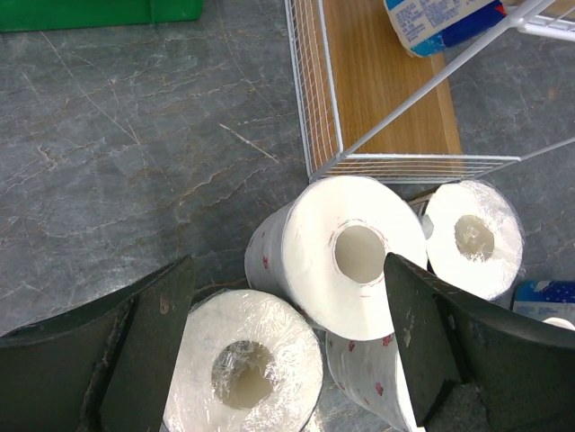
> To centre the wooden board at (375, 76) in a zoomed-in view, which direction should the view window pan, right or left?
Right
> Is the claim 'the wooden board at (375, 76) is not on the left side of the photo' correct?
Yes
